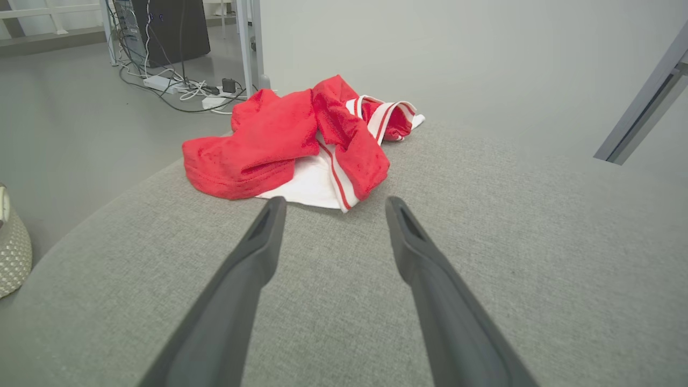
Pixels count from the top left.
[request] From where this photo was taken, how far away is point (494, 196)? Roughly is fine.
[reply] about 25 centimeters
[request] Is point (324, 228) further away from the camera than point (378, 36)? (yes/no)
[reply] no
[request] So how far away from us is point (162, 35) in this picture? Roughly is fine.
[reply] about 146 centimeters
